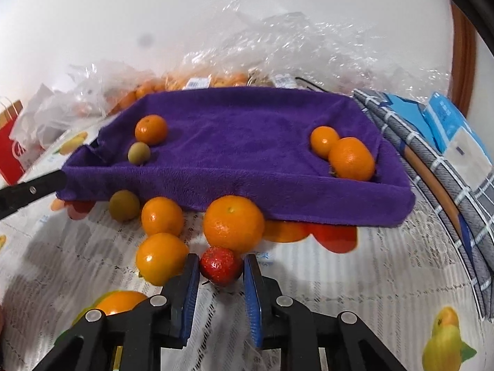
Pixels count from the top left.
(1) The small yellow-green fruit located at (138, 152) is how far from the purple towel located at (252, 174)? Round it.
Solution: That's roughly 14 centimetres.
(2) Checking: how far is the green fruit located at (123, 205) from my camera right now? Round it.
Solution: Maybe 16 centimetres.
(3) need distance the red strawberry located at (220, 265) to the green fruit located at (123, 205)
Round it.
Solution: It comes to 10 centimetres.
